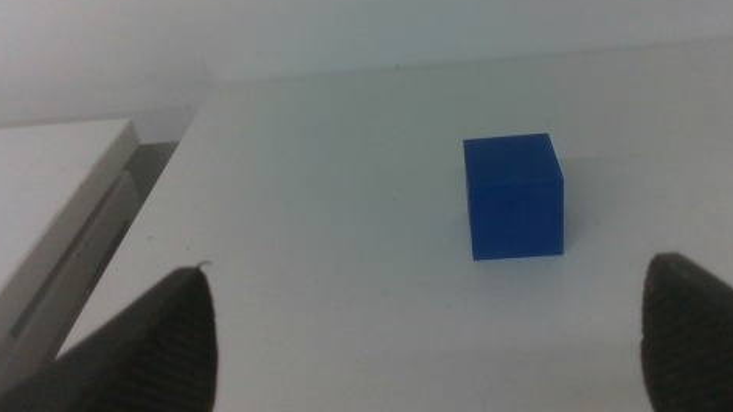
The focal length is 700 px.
How wide is the blue cube seen at (513, 195) where the fingers would close on it? Report lengths in cm. 5.0
What depth would a depth sensor at the camera report for the blue cube seen at (513, 195)? Report lengths in cm. 37.4
